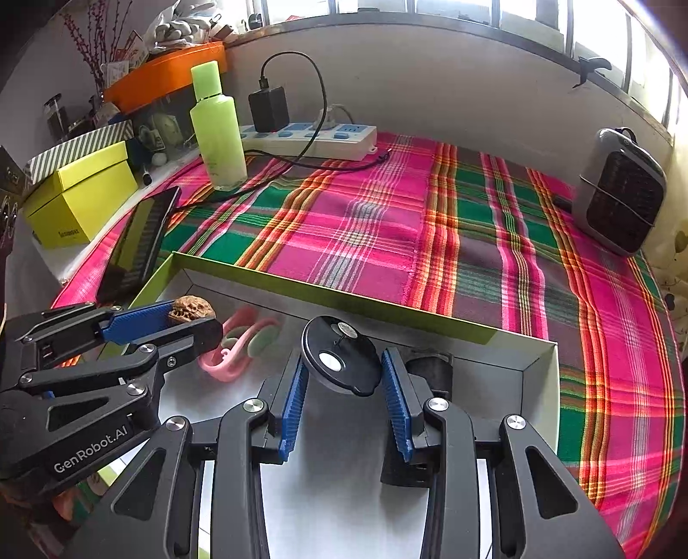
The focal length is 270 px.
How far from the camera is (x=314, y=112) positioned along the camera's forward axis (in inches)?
16.92

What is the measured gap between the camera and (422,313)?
11.9 cm

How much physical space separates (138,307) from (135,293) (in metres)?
0.092

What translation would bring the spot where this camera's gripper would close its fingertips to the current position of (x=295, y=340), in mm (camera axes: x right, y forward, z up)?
(-28, 21, 7)

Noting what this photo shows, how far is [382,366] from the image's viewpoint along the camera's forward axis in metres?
0.117

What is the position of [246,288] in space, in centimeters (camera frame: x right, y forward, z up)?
(-5.9, 15.5, 0.0)

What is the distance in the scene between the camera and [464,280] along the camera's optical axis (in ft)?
0.566

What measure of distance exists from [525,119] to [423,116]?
7.27 inches

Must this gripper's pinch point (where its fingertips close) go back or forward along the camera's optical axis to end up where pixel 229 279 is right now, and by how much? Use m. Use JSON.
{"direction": "forward", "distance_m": 0.026}

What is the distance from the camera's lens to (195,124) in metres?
0.211

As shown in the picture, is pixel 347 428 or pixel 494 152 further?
pixel 494 152

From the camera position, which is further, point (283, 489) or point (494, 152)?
point (494, 152)

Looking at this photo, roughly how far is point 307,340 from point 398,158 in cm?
27.4

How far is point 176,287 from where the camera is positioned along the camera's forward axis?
6.57 inches

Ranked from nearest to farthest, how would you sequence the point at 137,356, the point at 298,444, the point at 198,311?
1. the point at 137,356
2. the point at 298,444
3. the point at 198,311

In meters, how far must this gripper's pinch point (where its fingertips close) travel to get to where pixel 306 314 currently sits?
0.038

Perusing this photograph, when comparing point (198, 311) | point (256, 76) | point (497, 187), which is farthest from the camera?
point (256, 76)

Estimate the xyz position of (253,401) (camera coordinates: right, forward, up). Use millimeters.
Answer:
(-29, 79, -38)

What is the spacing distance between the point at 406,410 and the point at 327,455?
0.061 meters

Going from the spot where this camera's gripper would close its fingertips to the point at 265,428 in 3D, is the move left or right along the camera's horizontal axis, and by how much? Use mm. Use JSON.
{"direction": "left", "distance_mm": 25}

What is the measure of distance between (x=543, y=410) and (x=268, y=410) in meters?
0.122

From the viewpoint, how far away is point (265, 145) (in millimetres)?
313

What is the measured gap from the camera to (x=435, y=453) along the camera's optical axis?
0.213 feet

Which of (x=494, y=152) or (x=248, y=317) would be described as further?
(x=494, y=152)

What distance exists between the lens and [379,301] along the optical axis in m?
0.124

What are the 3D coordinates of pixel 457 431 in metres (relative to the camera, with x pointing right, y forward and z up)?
(0.034, 0.064, -0.042)

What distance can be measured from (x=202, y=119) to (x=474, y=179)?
309mm
